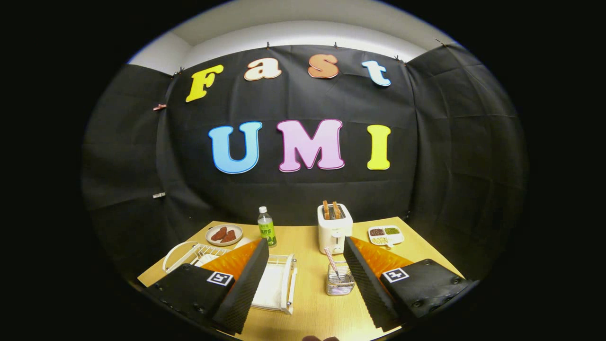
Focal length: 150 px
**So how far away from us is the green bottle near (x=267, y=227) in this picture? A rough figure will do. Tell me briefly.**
In this image, the depth of the green bottle near (x=267, y=227) is roughly 0.56 m.

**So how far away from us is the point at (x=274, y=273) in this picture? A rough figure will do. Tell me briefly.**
In this image, the depth of the point at (x=274, y=273) is roughly 0.41 m.

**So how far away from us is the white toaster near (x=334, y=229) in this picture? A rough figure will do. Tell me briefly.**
In this image, the depth of the white toaster near (x=334, y=229) is roughly 0.48 m.

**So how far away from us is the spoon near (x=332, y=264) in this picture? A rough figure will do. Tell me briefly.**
In this image, the depth of the spoon near (x=332, y=264) is roughly 0.34 m.

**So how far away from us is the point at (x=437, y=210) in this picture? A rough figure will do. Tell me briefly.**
In this image, the depth of the point at (x=437, y=210) is roughly 0.71 m.

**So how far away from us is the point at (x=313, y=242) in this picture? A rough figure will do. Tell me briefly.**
In this image, the depth of the point at (x=313, y=242) is roughly 0.63 m.

